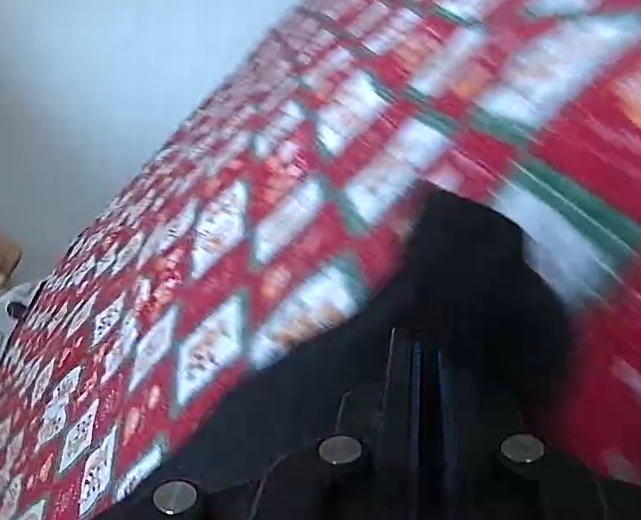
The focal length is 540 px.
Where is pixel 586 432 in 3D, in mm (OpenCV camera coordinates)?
(59, 41, 107)

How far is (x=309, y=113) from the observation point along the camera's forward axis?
62.4 cm

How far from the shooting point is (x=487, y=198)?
0.695 ft

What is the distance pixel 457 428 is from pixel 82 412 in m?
0.62

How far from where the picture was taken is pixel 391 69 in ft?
1.74

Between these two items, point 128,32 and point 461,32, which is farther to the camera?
point 128,32

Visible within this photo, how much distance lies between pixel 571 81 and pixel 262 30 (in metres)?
2.34

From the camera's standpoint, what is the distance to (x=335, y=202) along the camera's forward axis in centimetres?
39.6

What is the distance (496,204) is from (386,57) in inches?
16.39

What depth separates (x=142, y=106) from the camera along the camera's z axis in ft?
7.76

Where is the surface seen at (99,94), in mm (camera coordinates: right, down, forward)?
(-1080, -746, 2302)

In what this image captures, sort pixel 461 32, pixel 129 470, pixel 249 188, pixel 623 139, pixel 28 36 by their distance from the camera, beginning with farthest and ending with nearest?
1. pixel 28 36
2. pixel 249 188
3. pixel 461 32
4. pixel 129 470
5. pixel 623 139

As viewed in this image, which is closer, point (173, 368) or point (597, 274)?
point (597, 274)

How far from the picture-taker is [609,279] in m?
0.12

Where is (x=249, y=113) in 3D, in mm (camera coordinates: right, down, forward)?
(-128, -250, 897)

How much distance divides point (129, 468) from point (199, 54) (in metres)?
2.25

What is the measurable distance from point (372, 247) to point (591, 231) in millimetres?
158

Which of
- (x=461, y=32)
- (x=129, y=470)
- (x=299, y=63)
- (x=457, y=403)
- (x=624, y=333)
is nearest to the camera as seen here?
(x=457, y=403)

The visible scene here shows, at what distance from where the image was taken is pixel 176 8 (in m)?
2.19

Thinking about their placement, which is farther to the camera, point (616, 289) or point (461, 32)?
point (461, 32)

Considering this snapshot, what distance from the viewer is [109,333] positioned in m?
0.72

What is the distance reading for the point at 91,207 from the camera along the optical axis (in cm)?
254.7

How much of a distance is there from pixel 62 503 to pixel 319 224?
1.328ft
